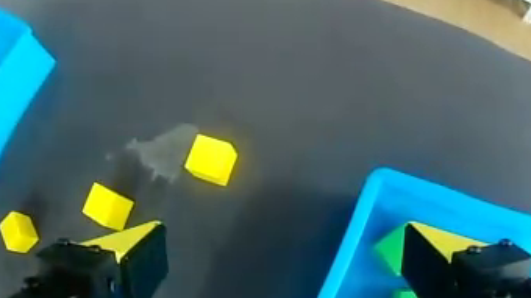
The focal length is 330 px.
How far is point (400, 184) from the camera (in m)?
0.194
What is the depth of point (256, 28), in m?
0.344
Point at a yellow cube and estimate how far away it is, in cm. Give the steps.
Location: (211, 158)
Opposite edges: (189, 152), (232, 166)
Apparent size = sqrt((232 - 189)**2 + (166 - 152)**2) = 45 px
True size ~ 3.7 cm
Depth = focal length * true size / apparent size = 330 * 3.7 / 45 = 27.1 cm
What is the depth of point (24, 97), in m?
0.306
